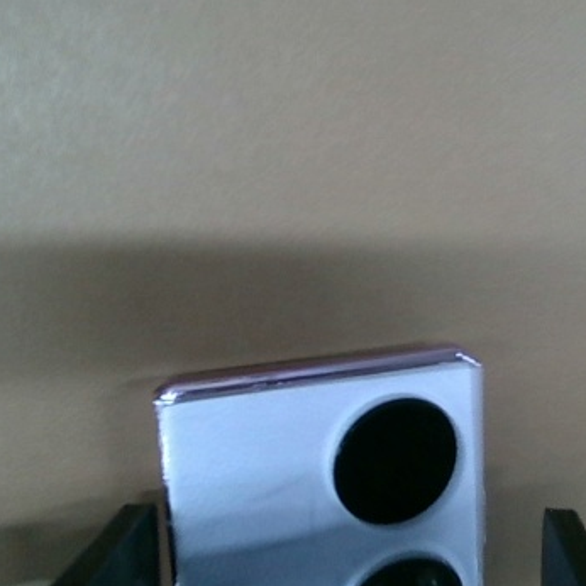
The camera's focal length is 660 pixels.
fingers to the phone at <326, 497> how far Approx. 24mm.
